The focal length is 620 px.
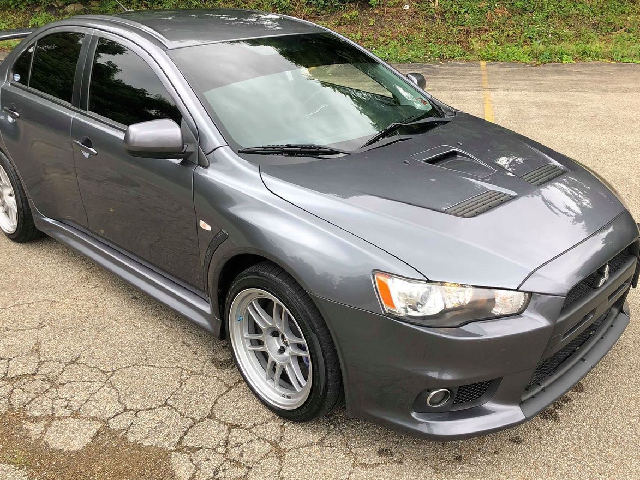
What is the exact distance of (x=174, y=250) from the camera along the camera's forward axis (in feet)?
10.7

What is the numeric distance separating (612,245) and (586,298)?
1.05 feet

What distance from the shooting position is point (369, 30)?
13178mm

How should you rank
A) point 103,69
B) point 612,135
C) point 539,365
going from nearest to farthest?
1. point 539,365
2. point 103,69
3. point 612,135

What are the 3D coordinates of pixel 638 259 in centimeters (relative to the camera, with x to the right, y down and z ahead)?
(153, 9, 299)

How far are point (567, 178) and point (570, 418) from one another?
3.78 ft

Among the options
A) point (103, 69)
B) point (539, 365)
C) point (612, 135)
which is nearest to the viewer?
point (539, 365)

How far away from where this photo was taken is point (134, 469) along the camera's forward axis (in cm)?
266

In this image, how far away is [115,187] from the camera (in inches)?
137

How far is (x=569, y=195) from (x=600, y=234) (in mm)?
279

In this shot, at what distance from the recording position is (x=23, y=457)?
2721 mm

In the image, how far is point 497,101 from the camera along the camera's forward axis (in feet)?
27.8

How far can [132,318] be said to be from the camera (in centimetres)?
378

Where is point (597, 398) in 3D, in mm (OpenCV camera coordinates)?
(1335, 761, 3009)

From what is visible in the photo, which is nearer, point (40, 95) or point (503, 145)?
point (503, 145)

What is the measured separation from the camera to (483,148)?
330 centimetres

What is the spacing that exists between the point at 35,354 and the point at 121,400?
699 millimetres

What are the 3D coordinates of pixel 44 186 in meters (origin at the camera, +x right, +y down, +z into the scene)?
(-1.84, -0.36, 4.13)

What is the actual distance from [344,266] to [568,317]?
0.91 metres

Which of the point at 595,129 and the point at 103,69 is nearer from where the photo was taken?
the point at 103,69

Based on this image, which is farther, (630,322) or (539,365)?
(630,322)

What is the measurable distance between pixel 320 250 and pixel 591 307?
3.83 feet

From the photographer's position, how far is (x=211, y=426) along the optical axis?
290cm
